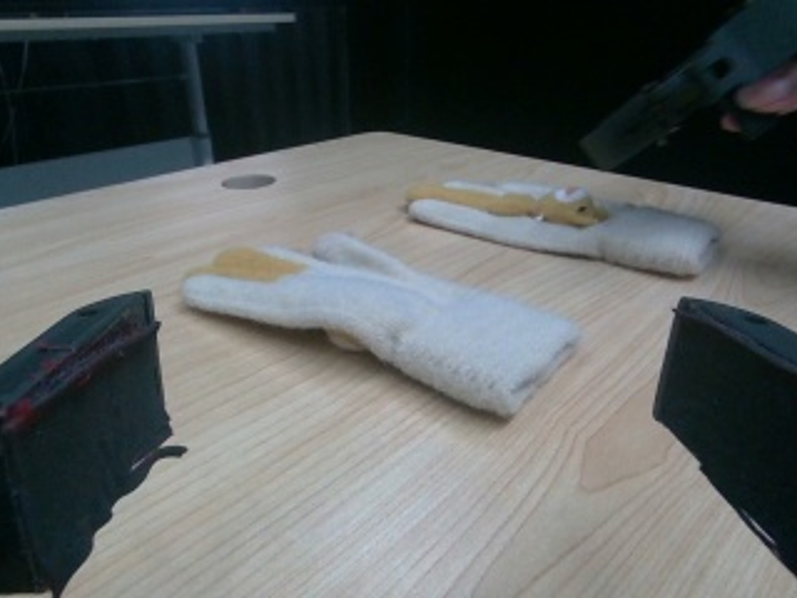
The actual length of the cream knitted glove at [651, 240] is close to 19.1cm.
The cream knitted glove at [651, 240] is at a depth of 30.9cm.
